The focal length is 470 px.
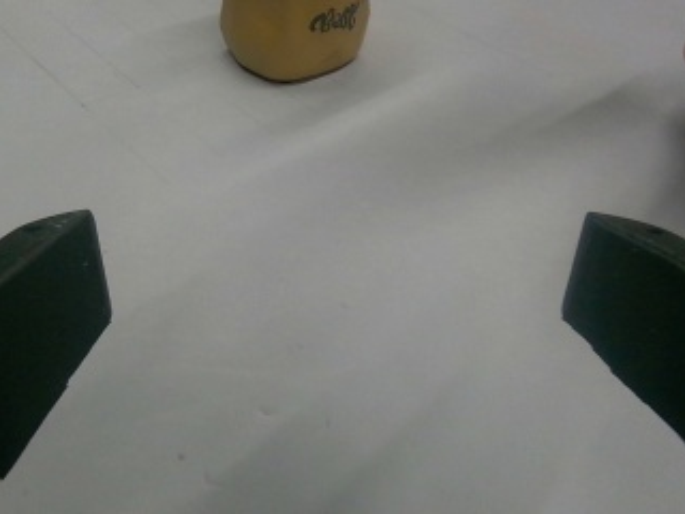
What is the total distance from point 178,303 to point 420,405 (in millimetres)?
89

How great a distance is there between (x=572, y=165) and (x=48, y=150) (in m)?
0.252

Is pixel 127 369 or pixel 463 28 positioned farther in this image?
pixel 463 28

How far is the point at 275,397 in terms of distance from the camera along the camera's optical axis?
144 mm

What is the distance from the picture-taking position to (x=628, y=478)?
5.68 inches

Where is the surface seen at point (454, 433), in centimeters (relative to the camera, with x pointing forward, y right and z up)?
(14.5, 3.4, -5.4)

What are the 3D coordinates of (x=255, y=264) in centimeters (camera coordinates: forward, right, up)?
(17.5, -3.3, -0.3)

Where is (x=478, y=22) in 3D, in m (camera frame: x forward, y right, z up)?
(0.342, 0.098, 0.170)

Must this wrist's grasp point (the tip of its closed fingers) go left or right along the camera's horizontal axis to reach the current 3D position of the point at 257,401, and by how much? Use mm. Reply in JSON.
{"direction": "left", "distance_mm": 24}

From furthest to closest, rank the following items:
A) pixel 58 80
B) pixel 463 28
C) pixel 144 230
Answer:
pixel 463 28
pixel 58 80
pixel 144 230

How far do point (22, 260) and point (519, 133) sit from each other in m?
0.247

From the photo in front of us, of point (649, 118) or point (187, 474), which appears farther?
point (649, 118)

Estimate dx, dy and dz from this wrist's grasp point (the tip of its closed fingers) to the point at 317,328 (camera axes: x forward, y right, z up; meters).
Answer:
(0.054, -0.006, -0.029)

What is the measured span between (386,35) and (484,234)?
0.585 ft

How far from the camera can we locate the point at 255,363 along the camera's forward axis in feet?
0.492

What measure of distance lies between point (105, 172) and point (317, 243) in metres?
0.098

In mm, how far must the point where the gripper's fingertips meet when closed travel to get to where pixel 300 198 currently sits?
97

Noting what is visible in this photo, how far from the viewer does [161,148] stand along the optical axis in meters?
0.209

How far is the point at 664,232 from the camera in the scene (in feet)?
0.268

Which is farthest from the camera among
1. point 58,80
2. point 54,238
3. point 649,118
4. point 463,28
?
point 463,28

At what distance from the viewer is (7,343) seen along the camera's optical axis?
61 millimetres

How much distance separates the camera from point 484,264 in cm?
19.1

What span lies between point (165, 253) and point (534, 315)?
141mm

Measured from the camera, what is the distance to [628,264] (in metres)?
0.079

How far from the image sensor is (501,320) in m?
0.175

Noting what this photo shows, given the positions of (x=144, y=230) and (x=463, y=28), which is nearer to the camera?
(x=144, y=230)

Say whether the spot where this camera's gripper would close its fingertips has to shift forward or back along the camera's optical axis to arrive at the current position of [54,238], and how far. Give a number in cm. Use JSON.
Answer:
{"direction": "back", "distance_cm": 3.6}
